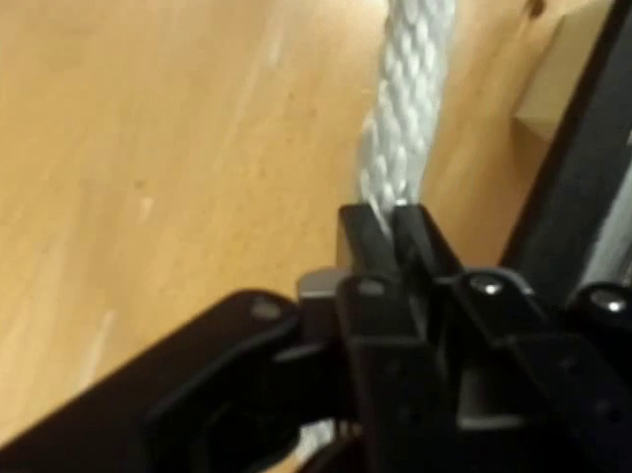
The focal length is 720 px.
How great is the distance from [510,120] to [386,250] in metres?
0.220

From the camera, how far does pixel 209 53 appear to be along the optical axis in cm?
29.8

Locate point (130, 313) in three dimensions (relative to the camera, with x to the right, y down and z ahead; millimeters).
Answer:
(-76, 32, 290)

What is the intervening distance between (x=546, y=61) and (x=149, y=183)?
194 millimetres

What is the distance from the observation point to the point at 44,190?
0.278 m

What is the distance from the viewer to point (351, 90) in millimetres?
322

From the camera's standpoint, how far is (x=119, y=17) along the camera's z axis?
28.6 centimetres

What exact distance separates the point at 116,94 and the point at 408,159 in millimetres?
164

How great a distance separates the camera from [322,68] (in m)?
0.316

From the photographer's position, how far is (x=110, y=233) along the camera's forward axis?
28.6 cm

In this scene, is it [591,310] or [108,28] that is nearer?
[591,310]

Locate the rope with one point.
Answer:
[415,29]

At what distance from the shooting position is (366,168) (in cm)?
16.6

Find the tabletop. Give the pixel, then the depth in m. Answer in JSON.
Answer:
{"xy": [48, 176], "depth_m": 0.278}

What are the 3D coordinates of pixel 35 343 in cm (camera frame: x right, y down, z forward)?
(-11.0, 4.2, 27.7)

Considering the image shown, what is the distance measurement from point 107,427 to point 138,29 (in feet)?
0.763

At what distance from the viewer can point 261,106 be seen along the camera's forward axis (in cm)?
30.7

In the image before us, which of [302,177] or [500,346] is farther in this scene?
[302,177]
